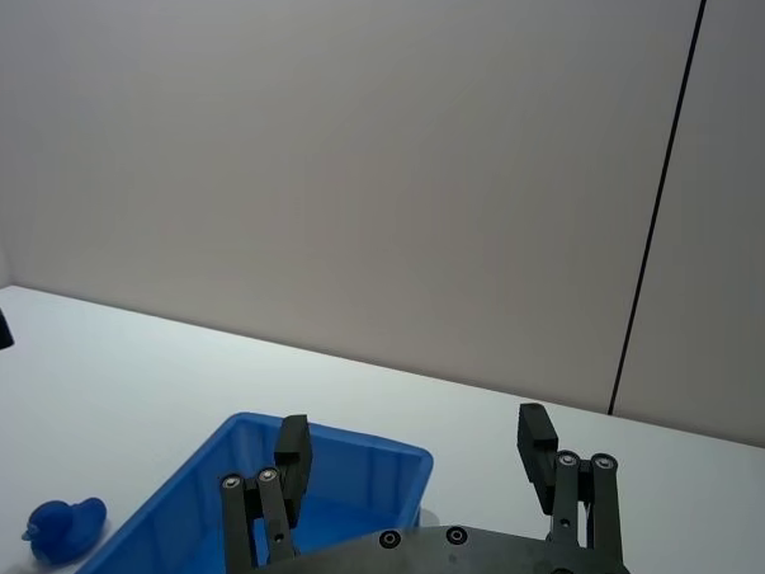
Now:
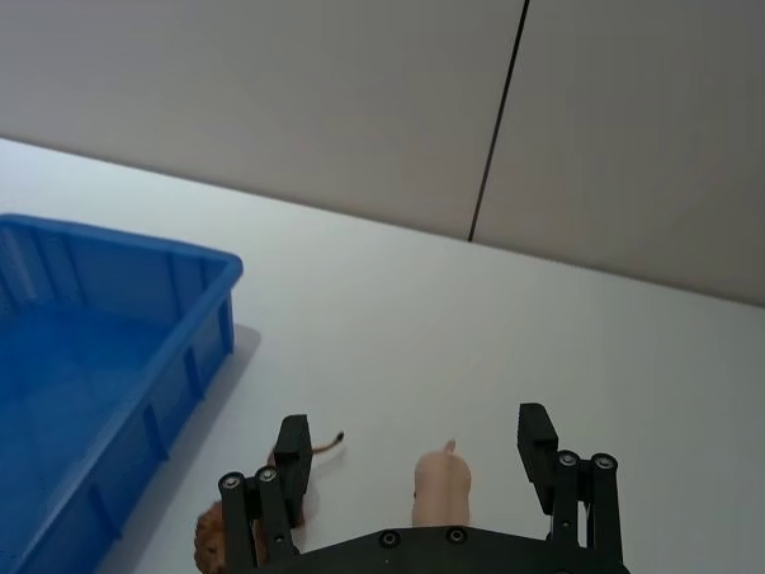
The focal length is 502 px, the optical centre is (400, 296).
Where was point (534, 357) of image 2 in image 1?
[710, 548]
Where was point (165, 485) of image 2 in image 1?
out of view
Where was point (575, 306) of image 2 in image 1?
[738, 488]
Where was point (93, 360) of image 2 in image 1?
[304, 544]
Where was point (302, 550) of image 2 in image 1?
out of view
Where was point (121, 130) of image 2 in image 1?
[295, 320]
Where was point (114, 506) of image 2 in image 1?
out of view
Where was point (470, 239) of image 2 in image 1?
[610, 413]
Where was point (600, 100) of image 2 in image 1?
[735, 290]
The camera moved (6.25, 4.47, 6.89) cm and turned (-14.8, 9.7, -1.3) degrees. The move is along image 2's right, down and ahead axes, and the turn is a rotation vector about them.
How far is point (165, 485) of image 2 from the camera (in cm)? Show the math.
Same point in image 1: out of view, so can't triangulate
Depth ~ 27.4 cm
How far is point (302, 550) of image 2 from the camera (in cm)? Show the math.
Same point in image 1: out of view, so can't triangulate
Depth ~ 25.9 cm
